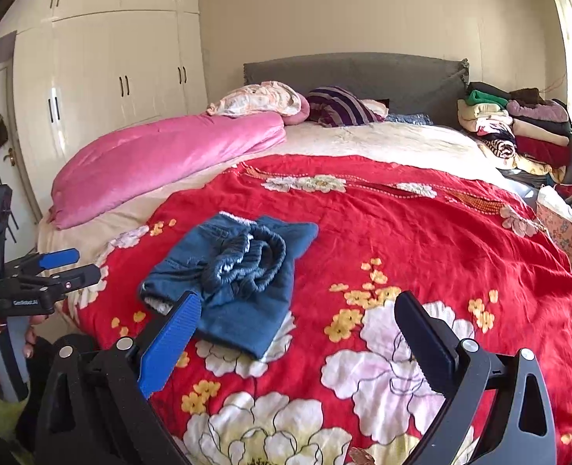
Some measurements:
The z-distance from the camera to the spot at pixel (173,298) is 23.5 centimetres.
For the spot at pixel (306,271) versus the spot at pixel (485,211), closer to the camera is the spot at pixel (306,271).
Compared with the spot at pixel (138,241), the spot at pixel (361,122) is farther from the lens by 99.7 centimetres.
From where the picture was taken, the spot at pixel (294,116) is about 144.4 centimetres away.
